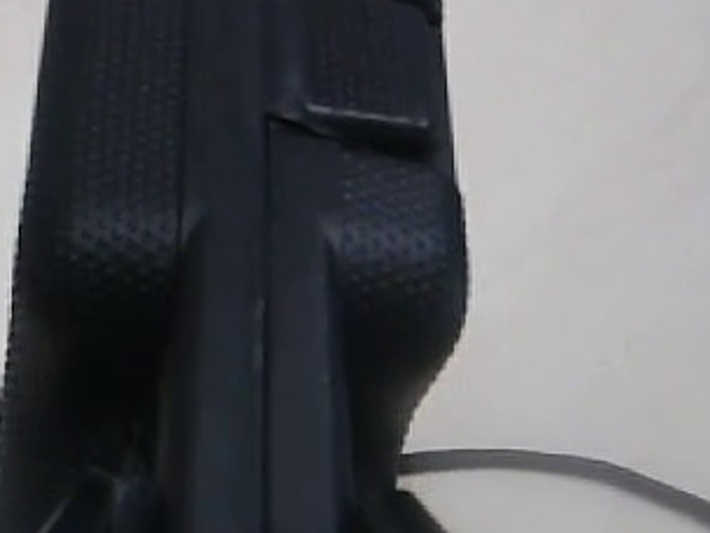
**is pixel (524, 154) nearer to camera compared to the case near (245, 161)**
No.

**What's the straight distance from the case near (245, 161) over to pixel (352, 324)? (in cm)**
2.2 centimetres.

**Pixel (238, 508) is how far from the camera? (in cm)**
10.5 centimetres.

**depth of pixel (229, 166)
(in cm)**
12.8 centimetres.

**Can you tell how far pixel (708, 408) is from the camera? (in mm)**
468 millimetres.

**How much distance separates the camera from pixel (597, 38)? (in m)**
0.592 metres.

